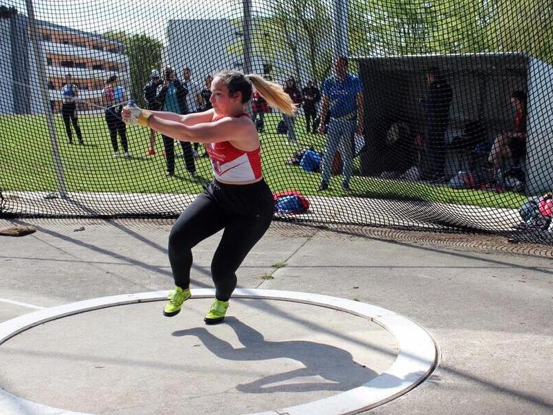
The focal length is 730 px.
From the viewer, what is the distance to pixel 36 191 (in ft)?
35.8

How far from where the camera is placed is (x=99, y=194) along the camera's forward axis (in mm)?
10431

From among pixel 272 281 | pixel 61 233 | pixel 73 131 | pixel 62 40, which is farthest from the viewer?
pixel 73 131

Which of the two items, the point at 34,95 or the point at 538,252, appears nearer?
the point at 538,252

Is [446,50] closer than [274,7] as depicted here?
No

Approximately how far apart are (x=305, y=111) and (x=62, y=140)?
4.23 metres

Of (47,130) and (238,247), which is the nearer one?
(238,247)

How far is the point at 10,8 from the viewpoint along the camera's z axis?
939 centimetres

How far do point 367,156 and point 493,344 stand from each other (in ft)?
21.7

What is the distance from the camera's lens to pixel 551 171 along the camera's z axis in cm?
801

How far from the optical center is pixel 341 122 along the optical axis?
10030 mm

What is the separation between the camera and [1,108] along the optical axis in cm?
973

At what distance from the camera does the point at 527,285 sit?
5.83 metres

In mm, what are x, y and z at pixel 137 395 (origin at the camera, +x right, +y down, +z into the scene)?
(-701, 945, 3701)

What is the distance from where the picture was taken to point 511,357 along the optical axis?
4.17 meters

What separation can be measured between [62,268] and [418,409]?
4.06 metres

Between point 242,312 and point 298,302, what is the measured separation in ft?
1.48

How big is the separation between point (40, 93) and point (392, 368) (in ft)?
23.3

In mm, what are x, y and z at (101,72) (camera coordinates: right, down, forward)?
(-2400, -1851, 10130)

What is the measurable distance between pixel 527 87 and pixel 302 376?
25.4 feet

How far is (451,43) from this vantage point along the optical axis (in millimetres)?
11239

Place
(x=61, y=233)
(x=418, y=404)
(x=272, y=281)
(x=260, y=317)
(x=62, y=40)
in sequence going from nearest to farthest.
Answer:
(x=418, y=404) → (x=260, y=317) → (x=272, y=281) → (x=61, y=233) → (x=62, y=40)

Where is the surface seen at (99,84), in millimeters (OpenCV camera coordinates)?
(-2440, -1700, 10139)
